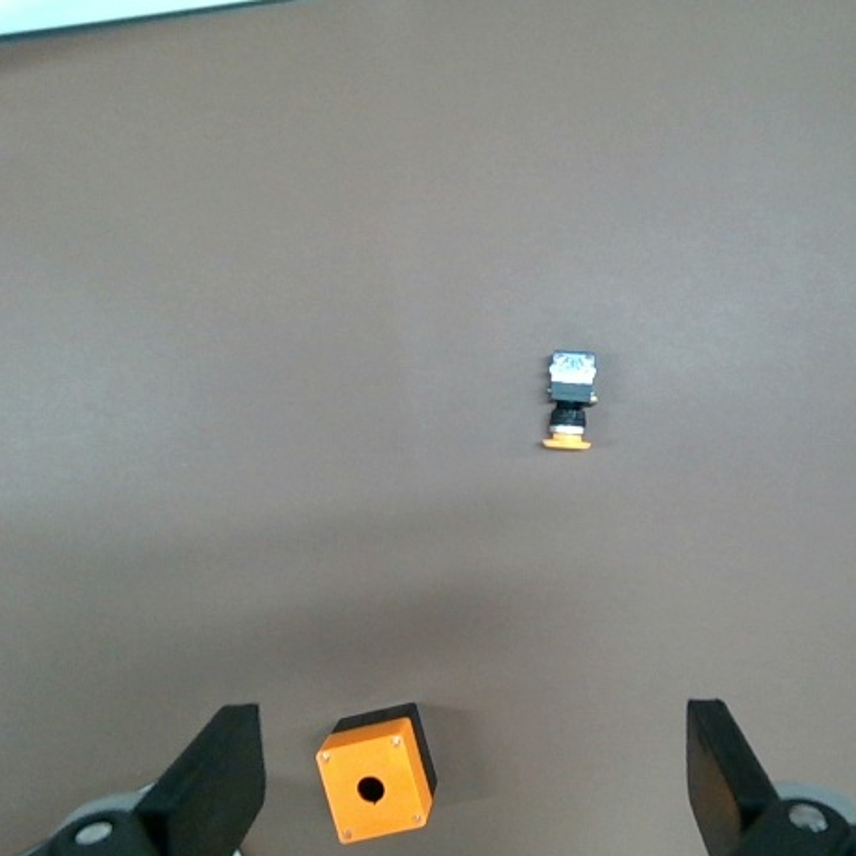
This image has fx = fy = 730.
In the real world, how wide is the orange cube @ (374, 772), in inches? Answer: Somewhere near 3.3 in.
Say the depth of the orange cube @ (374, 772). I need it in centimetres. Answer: That's 56.8 cm.
